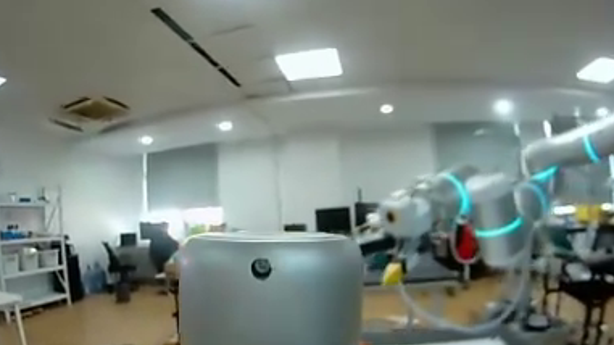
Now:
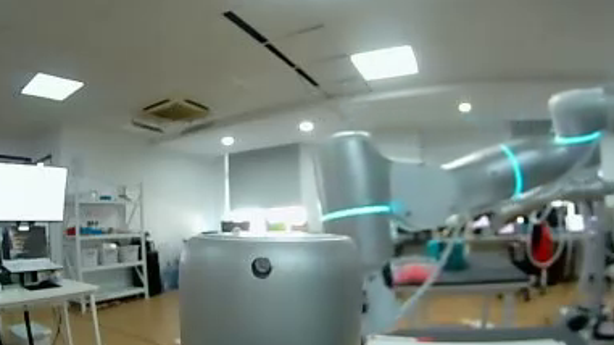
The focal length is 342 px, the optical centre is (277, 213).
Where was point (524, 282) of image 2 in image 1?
[453, 280]
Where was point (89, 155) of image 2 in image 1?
[9, 155]
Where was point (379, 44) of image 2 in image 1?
[305, 46]
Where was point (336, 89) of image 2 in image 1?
[257, 89]
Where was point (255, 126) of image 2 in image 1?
[174, 125]
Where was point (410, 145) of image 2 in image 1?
[328, 145]
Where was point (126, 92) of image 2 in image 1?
[48, 89]
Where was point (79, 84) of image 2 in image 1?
[2, 80]
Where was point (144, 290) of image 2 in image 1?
[66, 296]
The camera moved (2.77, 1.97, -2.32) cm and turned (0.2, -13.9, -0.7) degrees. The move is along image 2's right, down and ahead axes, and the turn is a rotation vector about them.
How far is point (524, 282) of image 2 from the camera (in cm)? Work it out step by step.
Match in image 1: (453, 280)
Lens distortion: too large to triangulate
Depth ≈ 130.7 cm
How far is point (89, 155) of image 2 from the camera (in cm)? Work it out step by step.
Match in image 1: (9, 155)
Lens distortion: too large to triangulate
Depth ≈ 443.4 cm
